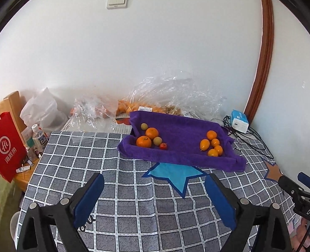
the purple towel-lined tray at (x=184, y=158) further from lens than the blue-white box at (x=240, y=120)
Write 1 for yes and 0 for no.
0

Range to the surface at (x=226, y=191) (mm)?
73

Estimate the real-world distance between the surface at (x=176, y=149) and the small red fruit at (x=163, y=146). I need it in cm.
4.8

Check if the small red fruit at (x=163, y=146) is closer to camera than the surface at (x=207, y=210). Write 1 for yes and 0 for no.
0

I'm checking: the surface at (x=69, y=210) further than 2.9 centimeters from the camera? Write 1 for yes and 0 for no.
1

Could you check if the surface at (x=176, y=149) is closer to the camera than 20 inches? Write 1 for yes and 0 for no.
1

